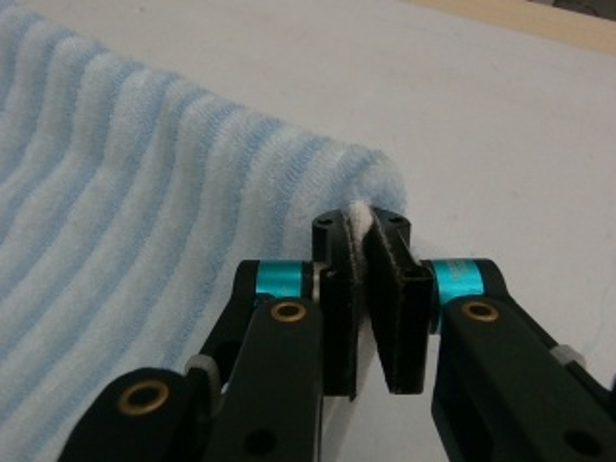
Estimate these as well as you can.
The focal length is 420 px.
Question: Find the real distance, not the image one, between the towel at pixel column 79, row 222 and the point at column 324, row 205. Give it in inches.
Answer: Approximately 4.4 inches.

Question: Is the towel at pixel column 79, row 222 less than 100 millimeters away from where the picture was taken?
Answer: no

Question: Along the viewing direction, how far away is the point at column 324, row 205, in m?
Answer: Roughly 0.117 meters from the viewpoint.

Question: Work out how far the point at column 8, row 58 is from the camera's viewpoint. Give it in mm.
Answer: The point at column 8, row 58 sits about 190 millimeters away.

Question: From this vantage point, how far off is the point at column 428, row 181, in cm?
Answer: I'd say 18.9 centimeters.

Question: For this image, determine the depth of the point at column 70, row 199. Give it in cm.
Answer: 17.4 centimeters from the camera.

